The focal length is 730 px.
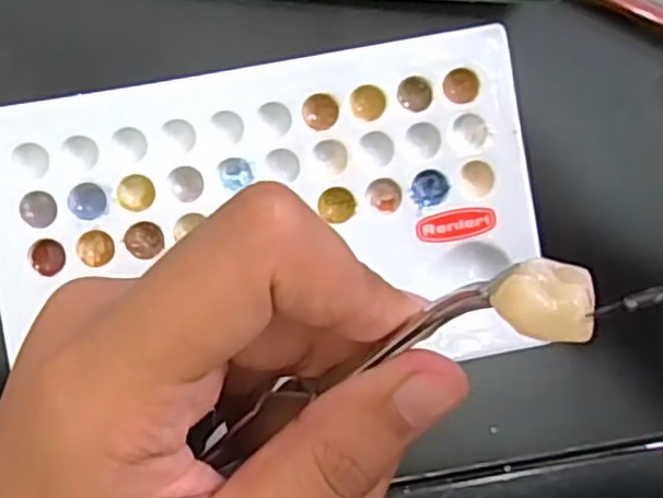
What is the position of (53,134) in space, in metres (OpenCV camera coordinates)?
(-0.076, -0.031, 0.189)

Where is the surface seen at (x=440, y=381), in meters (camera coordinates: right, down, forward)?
(0.017, 0.021, 0.126)

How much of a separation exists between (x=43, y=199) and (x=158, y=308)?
10.2cm

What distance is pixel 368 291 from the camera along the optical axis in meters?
0.12

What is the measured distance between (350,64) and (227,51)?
0.147 feet

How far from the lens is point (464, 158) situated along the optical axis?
21.5 centimetres

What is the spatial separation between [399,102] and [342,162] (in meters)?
0.02

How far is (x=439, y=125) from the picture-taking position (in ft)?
0.70

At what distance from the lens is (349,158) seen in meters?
0.21

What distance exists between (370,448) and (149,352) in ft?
0.13

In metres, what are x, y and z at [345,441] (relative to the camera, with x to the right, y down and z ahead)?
(0.002, 0.031, 0.125)

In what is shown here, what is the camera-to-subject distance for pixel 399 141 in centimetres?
21.1

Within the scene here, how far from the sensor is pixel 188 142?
0.20 m

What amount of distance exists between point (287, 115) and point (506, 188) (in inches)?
2.59

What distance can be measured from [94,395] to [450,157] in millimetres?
134

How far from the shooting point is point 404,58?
0.688ft

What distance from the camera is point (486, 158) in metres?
0.22

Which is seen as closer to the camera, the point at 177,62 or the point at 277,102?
the point at 277,102

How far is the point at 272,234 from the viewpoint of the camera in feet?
0.34
